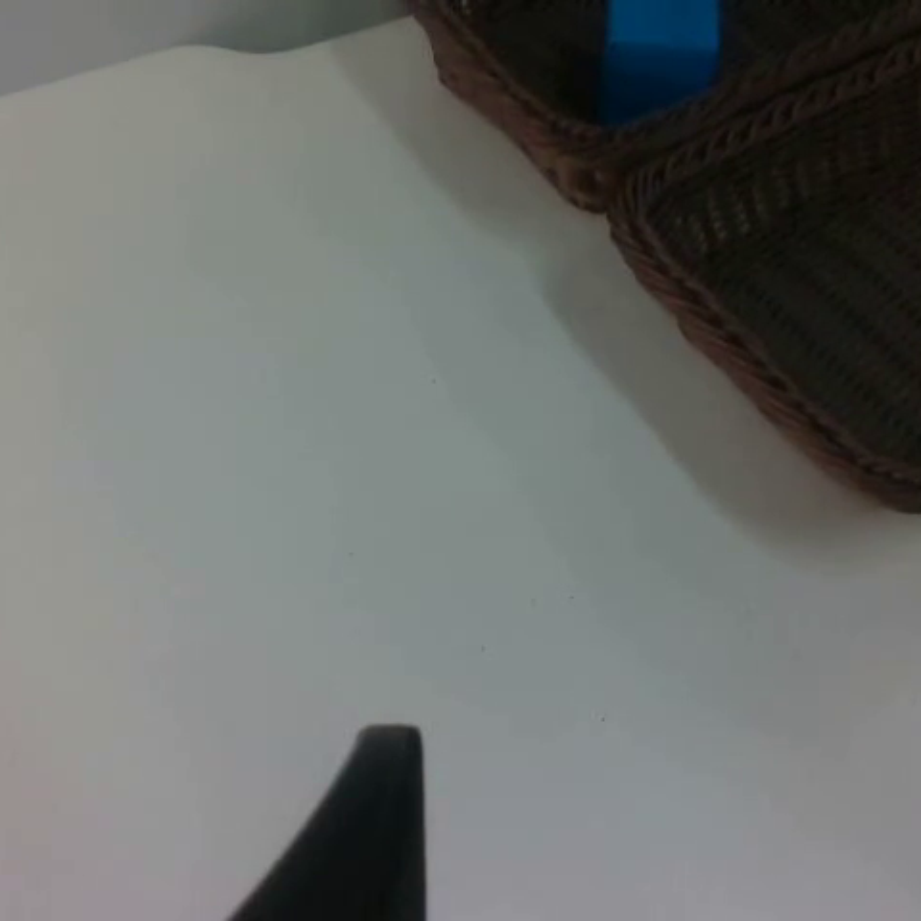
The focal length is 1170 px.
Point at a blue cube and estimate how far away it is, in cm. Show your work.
Location: (662, 54)
Opposite edges: (601, 63), (718, 63)
Apparent span = 718 − 601 = 117 px
True span ≈ 5.2 cm
Depth = focal length × true span / apparent span = 1170 × 5.2 / 117 = 52.0 cm
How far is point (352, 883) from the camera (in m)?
0.083
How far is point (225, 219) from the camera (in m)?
0.565
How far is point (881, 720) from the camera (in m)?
0.427
